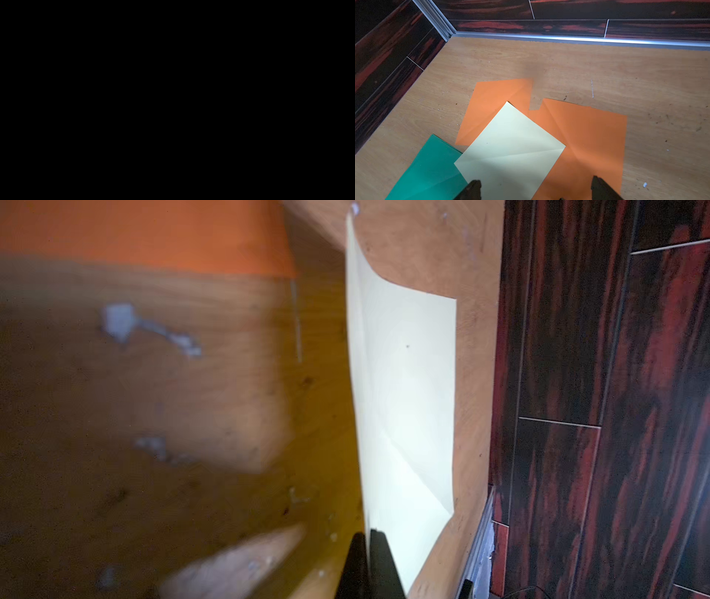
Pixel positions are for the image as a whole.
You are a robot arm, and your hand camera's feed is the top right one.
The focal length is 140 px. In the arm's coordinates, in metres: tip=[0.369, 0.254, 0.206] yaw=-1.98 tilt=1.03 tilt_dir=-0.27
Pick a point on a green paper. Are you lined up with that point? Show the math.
Green paper: at (424, 182)
Spot straight below the gripper: (557, 194)
Error right in the image ≈ -0.314 m
Error up in the image ≈ 0.024 m
Image right, in the arm's axes = (cos(yaw), sin(yaw)) = (cos(-1.98), sin(-1.98)) = (-0.398, -0.917)
Image up, in the arm's axes = (-sin(yaw), cos(yaw)) = (0.917, -0.398)
Move = error right × image right + error up × image up = -0.314 × (-0.398, -0.917) + 0.024 × (0.917, -0.398) = (0.147, 0.278) m
Target = tip + move = (0.369, 0.254) + (0.147, 0.278) = (0.516, 0.532) m
Distance to move = √(0.147² + 0.278²) = 0.314 m
Lined up (within 0.02 m)? 0.314 ≥ 0.02, so no
